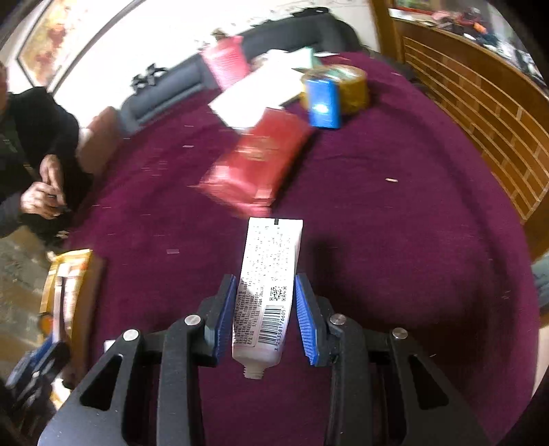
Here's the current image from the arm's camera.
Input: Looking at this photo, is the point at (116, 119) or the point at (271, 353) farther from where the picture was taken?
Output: the point at (116, 119)
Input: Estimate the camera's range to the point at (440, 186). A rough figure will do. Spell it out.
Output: one hundred fifty-three millimetres
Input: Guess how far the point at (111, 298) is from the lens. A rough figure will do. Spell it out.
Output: two hundred thirty-two millimetres
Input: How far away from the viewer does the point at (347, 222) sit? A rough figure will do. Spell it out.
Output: one hundred seventy-six millimetres
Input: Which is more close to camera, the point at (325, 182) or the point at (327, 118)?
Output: the point at (325, 182)
